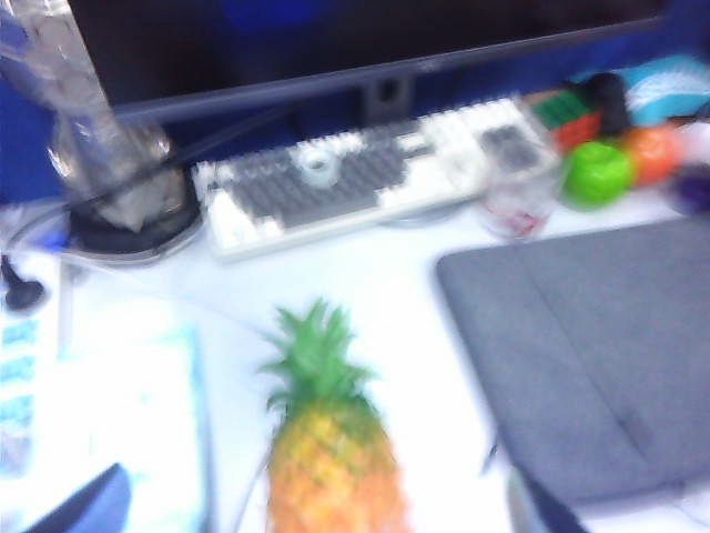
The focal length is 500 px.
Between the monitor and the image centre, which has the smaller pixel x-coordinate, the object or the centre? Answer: the object
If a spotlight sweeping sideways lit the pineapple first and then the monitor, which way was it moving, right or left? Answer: left
